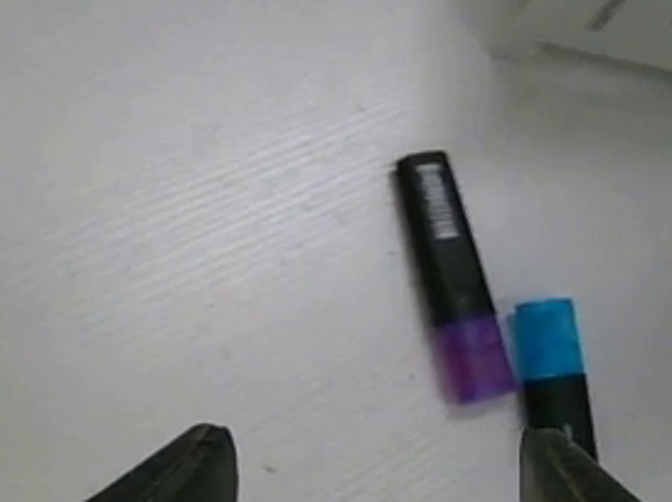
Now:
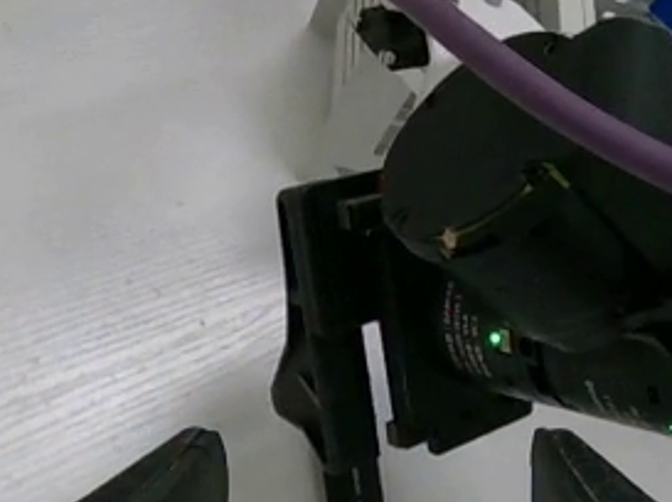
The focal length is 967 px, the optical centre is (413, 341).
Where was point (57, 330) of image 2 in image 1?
[231, 267]
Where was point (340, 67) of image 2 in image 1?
out of view
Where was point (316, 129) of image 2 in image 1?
out of view
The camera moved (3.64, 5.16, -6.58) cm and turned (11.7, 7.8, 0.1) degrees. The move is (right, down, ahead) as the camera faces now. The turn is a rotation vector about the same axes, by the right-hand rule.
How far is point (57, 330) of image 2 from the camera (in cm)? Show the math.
Same point in image 1: (231, 267)
Lens distortion: small
Corrected for the turn = (231, 267) rotated by (-11.7, -7.8, -0.1) degrees = (88, 467)
Parallax in y = 467 - 330 = 137 px
Pixels from centre = 467 - 341 = 126 px
Depth = (focal length * move down - pixels from centre * move ahead) / parallax = (967 * 5.16 - 126 * (-6.58)) / 137 = (4989.72 - (-829.08)) / 137 = 5818.8 / 137 = 42.5 cm
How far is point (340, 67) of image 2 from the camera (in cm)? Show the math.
Same point in image 1: out of view, so can't triangulate
Estimated depth ≈ 49.3 cm
